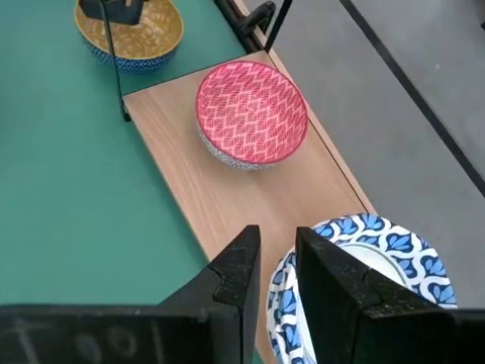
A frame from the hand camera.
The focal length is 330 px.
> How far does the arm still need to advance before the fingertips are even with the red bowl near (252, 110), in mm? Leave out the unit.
289
